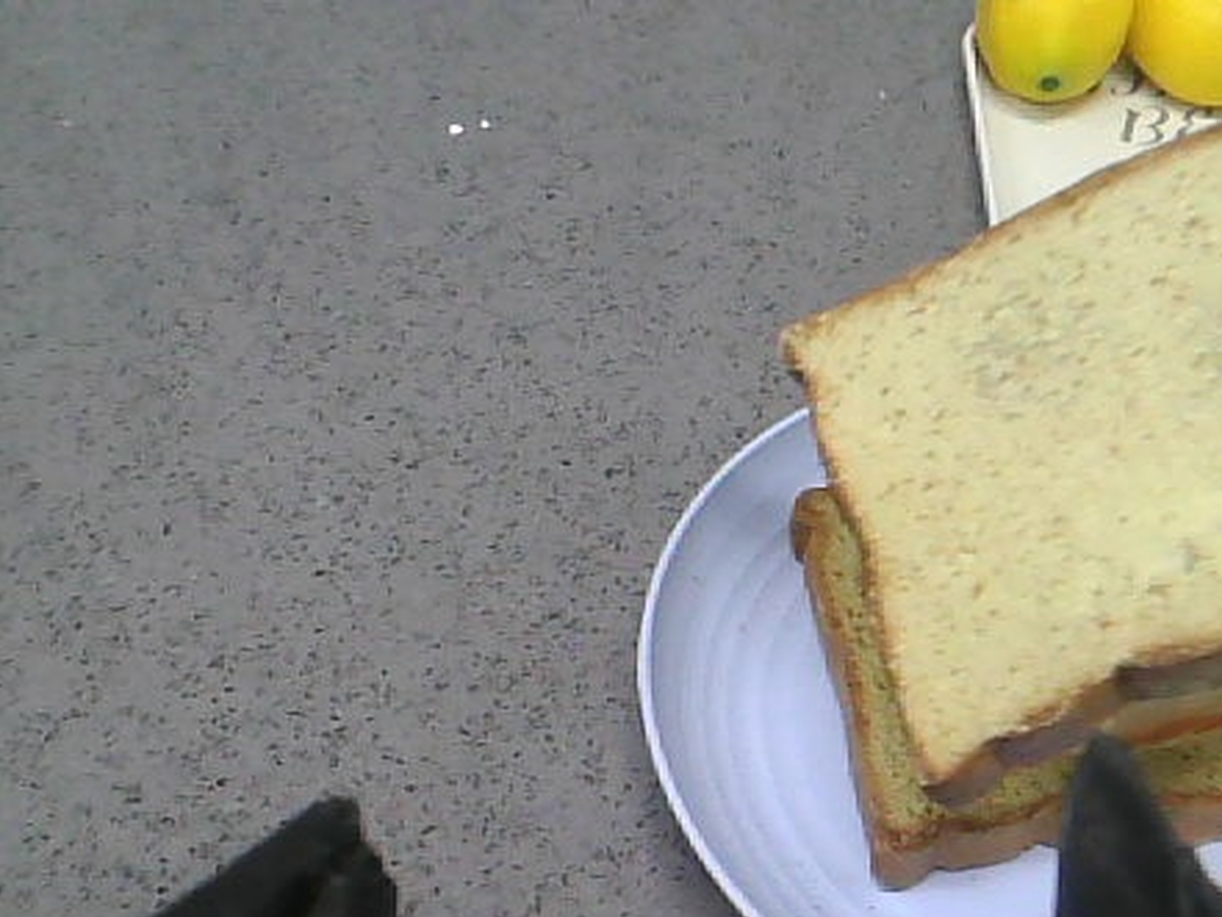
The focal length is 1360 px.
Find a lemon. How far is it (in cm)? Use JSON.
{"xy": [1048, 48], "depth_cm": 52.6}
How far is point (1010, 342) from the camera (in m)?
0.296
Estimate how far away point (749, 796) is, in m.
0.331
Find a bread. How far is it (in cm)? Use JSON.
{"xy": [1143, 450], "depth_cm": 27.6}
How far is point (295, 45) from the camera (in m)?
0.579
